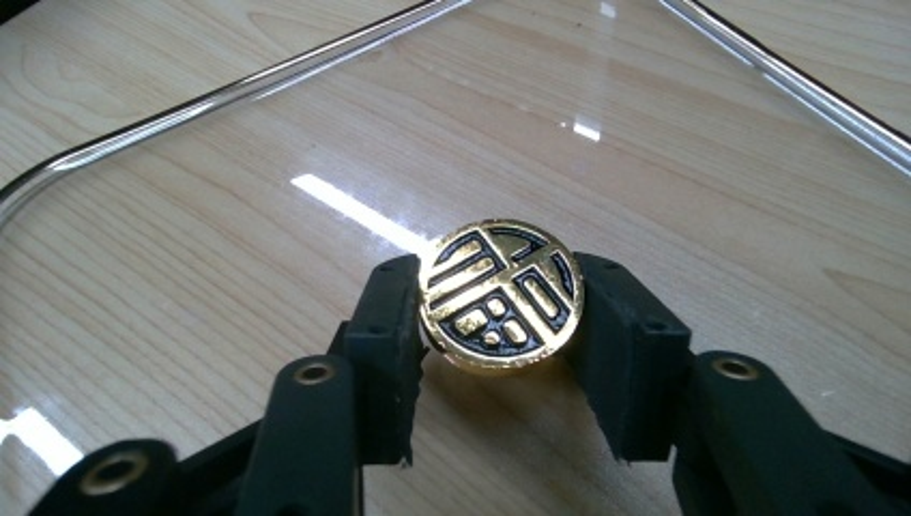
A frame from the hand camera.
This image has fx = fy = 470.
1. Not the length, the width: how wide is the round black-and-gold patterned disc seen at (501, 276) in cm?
3.0 centimetres.
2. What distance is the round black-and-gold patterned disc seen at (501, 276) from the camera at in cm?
8.8 centimetres.
